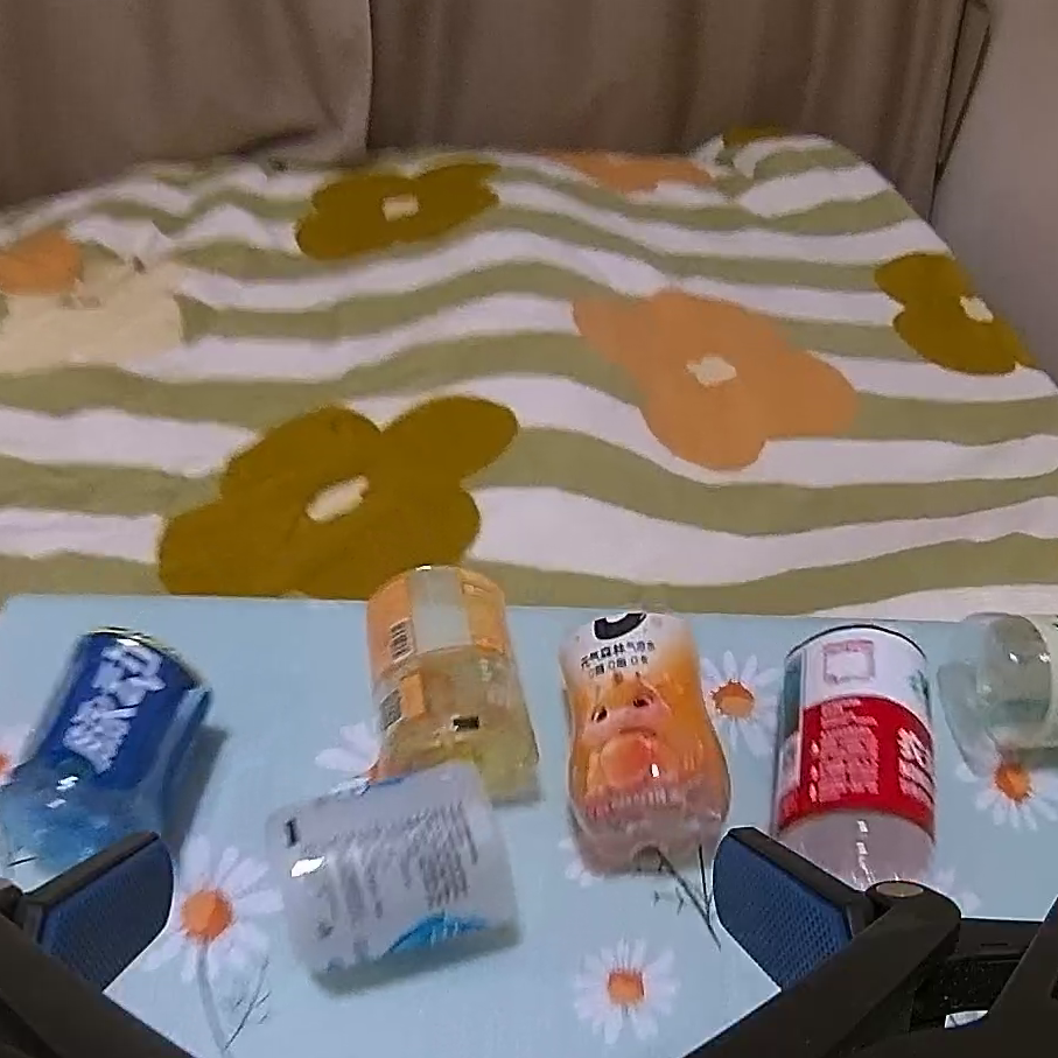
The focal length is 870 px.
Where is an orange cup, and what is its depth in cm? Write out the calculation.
Location: (642, 738)
Edge pixels: (569, 746), (717, 736)
Size in the image = √((717 - 569)² + (746 - 736)²) = 148 px
Physical size ≈ 5.4 cm
Distance = focal length × physical size / size in the image = 870 × 5.4 / 148 = 31.7 cm
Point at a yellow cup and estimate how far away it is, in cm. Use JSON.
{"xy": [443, 674], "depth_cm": 31.6}
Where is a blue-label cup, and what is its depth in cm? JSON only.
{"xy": [99, 756], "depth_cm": 29.3}
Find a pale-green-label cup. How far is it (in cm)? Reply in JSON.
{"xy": [1056, 692], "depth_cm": 30.7}
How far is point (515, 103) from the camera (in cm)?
120.0
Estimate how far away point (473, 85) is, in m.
1.179
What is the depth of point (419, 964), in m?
0.304
